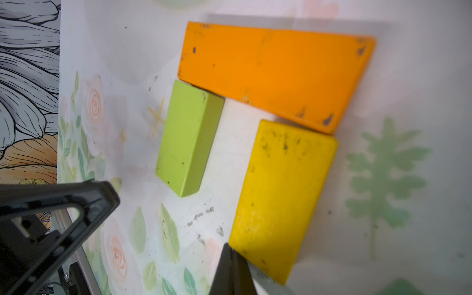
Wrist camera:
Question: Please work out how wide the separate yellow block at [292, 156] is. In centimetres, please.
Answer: 3 centimeters

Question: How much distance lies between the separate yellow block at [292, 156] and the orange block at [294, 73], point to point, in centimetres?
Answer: 3 centimeters

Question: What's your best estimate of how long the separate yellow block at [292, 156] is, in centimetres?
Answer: 6 centimeters

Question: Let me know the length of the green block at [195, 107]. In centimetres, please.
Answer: 6 centimeters

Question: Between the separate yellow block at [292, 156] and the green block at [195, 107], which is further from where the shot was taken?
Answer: The green block

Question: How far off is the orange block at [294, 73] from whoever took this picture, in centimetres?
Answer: 6 centimeters

